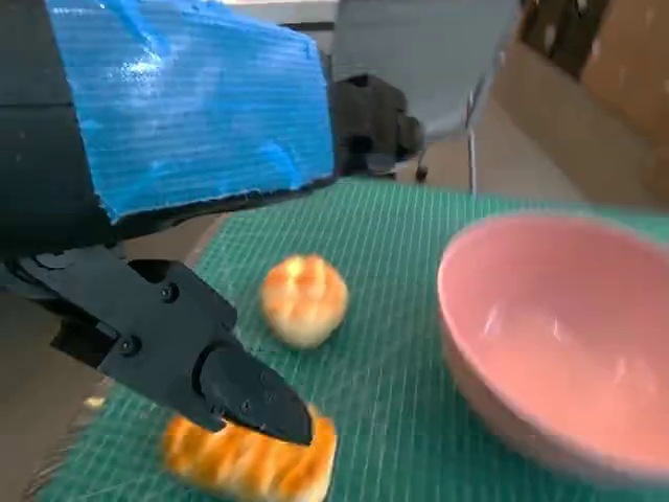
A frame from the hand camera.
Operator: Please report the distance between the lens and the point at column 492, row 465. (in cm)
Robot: 27.7cm
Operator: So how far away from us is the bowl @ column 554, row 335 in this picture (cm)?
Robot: 33.6cm
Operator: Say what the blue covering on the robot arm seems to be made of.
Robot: It seems to be made of strips of shiny plastic adhesive tape.
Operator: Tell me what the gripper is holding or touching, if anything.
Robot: The gripper doesn't appear to be holding anything, though its tip is in front of a golden-brown bread-like item.
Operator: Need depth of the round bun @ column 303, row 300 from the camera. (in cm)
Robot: 33.0cm
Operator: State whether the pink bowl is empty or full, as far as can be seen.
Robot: Looks empty
